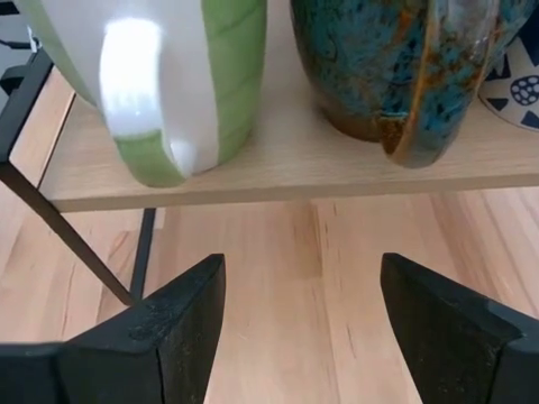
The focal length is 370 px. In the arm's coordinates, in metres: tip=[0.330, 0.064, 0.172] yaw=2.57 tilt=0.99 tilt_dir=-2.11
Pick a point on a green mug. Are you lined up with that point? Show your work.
Green mug: pixel (176, 79)
Spot straight below the gripper: (301, 383)
Gap right in the picture ≈ -0.041 m
Gap up in the picture ≈ 0.054 m
Picture right, in the arm's axes = (cos(yaw), sin(yaw)) = (cos(2.57), sin(2.57)) = (-0.841, 0.541)
Picture up, in the arm's axes = (-sin(yaw), cos(yaw)) = (-0.541, -0.841)
Move = gap right * picture right + gap up * picture up = -0.041 * (-0.841, 0.541) + 0.054 * (-0.541, -0.841) = (0.005, -0.068) m
Target = tip + move = (0.330, 0.064) + (0.005, -0.068) = (0.335, -0.004) m
Distance to move = sqrt(0.005^2 + (-0.068)^2) = 0.068 m
Lined up (within 0.02 m)? 0.068 >= 0.02, so no
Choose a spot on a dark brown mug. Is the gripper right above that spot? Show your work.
Dark brown mug: pixel (389, 67)
Spot straight below the gripper: (301, 383)
Gap right in the picture ≈ 0.033 m
Gap up in the picture ≈ 0.072 m
Picture right, in the arm's axes = (cos(yaw), sin(yaw)) = (cos(2.57), sin(2.57)) = (-0.841, 0.541)
Picture up, in the arm's axes = (-sin(yaw), cos(yaw)) = (-0.541, -0.841)
Move = gap right * picture right + gap up * picture up = 0.033 * (-0.841, 0.541) + 0.072 * (-0.541, -0.841) = (-0.067, -0.043) m
Target = tip + move = (0.330, 0.064) + (-0.067, -0.043) = (0.263, 0.021) m
Distance to move = sqrt((-0.067)^2 + (-0.043)^2) = 0.080 m
Lined up (within 0.02 m)? 0.080 >= 0.02, so no
